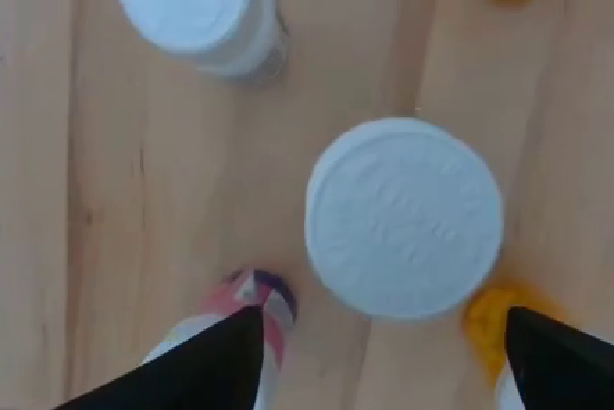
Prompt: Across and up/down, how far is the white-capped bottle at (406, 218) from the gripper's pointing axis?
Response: right by 0.3 cm / up by 2.7 cm

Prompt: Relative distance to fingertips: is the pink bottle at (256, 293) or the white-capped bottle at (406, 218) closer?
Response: the white-capped bottle

